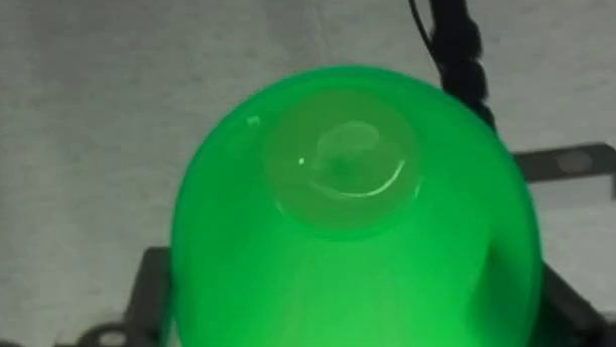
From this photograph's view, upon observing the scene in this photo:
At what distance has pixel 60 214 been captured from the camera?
95.5 cm

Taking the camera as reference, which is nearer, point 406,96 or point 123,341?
point 123,341

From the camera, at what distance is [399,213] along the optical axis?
15.7cm

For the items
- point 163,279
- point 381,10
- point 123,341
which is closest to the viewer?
point 123,341

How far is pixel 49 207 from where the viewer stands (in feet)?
3.142

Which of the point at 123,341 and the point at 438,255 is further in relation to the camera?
the point at 438,255

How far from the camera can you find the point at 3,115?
3.173 feet

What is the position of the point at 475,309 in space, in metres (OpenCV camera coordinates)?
(0.033, 0.027, 0.154)

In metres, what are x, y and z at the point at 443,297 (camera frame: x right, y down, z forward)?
(0.027, 0.025, 0.156)

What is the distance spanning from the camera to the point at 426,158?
0.515 ft

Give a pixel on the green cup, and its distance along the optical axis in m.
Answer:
(347, 295), 0.157 m

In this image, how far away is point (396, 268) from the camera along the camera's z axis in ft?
0.514

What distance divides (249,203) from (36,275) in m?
0.892

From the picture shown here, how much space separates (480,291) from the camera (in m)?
0.154

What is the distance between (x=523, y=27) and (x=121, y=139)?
1.637 ft

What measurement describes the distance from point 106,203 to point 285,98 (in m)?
0.832

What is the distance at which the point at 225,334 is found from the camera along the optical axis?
15.0 cm

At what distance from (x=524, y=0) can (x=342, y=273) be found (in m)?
0.800
